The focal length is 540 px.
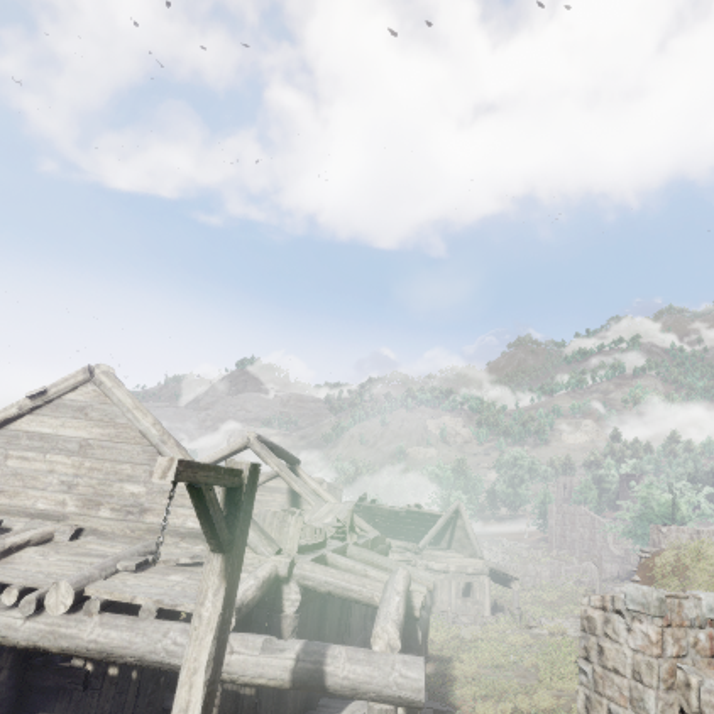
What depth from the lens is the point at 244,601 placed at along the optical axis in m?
8.36

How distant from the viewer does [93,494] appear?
11.1 metres

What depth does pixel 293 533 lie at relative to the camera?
36.6 feet

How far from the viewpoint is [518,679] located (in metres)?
14.0

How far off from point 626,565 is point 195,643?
6188cm

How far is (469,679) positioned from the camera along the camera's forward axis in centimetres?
1441

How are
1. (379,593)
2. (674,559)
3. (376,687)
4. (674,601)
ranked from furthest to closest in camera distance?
(674,559), (379,593), (376,687), (674,601)

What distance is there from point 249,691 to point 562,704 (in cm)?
741

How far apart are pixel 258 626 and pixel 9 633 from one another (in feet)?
11.7

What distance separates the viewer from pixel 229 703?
9.37m

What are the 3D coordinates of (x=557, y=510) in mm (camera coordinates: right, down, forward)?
(27005, 20532, 69530)

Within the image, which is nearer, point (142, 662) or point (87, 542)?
point (142, 662)

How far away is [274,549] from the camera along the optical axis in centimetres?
1024

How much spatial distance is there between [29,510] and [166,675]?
4.14 meters

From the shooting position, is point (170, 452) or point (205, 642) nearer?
point (205, 642)

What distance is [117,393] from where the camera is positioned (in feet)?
38.0

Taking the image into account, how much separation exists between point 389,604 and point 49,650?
15.3ft

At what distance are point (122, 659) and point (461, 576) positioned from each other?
2624cm

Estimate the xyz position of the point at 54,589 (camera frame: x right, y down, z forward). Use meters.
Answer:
(-4.16, 3.29, 8.30)

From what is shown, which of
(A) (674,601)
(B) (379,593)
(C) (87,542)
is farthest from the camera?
(C) (87,542)

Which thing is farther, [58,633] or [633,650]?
[58,633]

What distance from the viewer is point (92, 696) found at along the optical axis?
9.84 meters

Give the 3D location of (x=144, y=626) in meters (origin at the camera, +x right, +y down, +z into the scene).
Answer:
(-2.86, 3.76, 8.03)
